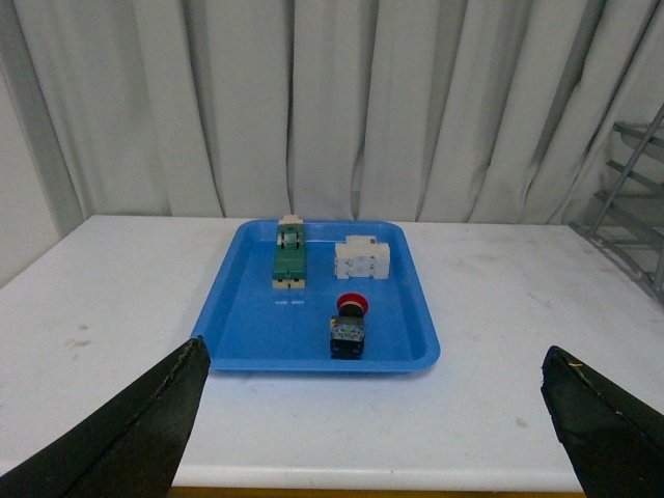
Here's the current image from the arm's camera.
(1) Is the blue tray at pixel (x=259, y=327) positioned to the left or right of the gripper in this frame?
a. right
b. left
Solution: b.
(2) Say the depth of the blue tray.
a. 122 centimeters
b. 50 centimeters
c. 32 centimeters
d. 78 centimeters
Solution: b.
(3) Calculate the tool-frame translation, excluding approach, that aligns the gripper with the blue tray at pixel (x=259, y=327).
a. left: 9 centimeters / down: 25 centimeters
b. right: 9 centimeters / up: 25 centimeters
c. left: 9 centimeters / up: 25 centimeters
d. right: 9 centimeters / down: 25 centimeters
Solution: a.
